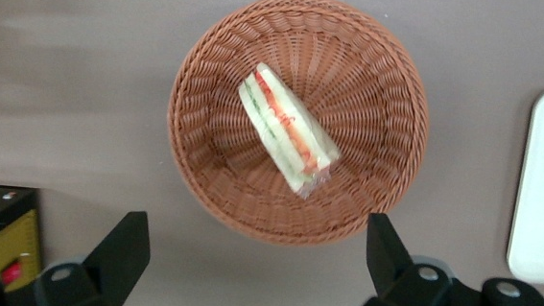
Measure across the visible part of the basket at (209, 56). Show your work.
Physical span: about 28.9 cm
Edges: (195, 192), (402, 47)
Span in the image = sqrt((402 - 195)^2 + (192 - 47)^2) = 253 px
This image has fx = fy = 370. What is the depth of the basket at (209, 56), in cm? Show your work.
Distance = focal length * physical span / span in the image = 370 * 28.9 / 253 = 42.3 cm
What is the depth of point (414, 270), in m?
0.106
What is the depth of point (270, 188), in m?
0.482
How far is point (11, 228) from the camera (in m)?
0.458
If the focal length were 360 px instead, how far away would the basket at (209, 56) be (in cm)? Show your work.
Distance = focal length * physical span / span in the image = 360 * 28.9 / 253 = 41.1 cm
